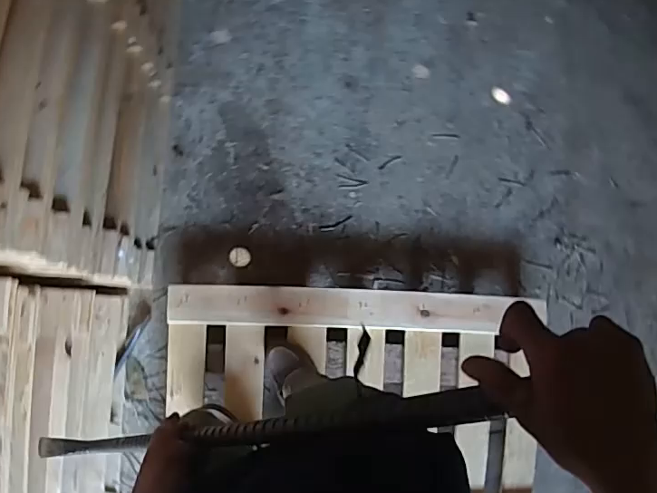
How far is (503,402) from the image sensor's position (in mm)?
330

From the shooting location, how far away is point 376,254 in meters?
1.537

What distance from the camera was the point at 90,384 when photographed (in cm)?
126.5

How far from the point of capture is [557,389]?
296 millimetres

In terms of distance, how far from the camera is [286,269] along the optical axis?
1.499m

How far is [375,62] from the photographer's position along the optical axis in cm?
168.5

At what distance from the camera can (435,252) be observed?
1.551 metres

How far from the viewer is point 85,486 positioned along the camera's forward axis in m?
1.203

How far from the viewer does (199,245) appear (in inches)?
59.18

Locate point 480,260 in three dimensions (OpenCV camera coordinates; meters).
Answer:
(0.437, 0.026, 1.562)

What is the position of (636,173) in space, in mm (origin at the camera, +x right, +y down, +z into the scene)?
(1054, -293, 1679)

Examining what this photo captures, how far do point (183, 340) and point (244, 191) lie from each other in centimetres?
45.8

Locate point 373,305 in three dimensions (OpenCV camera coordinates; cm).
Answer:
(11.3, 14.5, 139.6)
